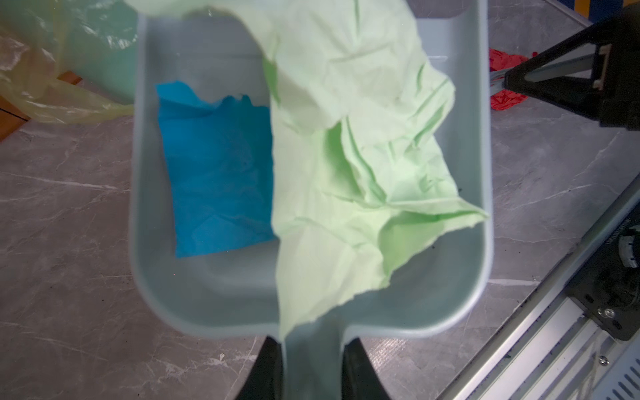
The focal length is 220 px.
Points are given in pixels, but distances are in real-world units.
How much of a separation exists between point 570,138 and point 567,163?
0.036m

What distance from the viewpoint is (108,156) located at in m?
0.370

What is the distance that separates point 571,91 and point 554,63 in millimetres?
26

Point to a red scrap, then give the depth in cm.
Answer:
(508, 101), 32.0 cm

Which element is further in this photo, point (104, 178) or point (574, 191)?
point (104, 178)

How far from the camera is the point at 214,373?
0.288 metres

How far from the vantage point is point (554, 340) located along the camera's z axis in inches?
10.58

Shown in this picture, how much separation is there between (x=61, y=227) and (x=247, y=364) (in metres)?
0.350

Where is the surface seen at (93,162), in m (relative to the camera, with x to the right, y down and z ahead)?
(-0.361, -0.051, 0.369)

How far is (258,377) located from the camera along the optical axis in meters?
0.069

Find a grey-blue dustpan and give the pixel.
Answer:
[138, 214]

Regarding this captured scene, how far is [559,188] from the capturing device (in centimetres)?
30.3

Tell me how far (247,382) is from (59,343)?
17.08 inches

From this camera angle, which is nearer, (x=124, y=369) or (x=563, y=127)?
(x=124, y=369)

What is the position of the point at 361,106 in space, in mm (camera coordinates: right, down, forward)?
(15, -26, 68)

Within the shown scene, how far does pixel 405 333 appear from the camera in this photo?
2.69 inches

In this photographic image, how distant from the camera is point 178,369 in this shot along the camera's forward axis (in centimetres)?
29.2

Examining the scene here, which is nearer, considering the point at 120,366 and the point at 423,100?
the point at 423,100

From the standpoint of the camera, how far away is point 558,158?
12.26 inches
